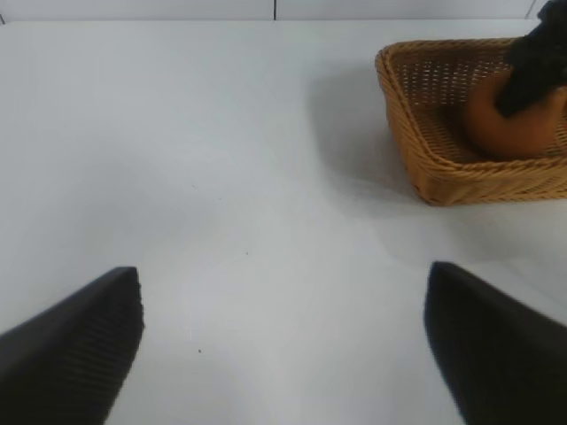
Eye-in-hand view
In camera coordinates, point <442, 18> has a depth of 27.9 inches.
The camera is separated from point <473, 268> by 16.7 inches.
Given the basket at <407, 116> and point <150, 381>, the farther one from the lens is the basket at <407, 116>.
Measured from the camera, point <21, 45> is 24.1 inches away.
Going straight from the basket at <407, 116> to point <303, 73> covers 8.2 inches.
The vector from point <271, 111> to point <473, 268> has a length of 11.1 inches.
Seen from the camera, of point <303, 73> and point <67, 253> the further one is point <303, 73>.
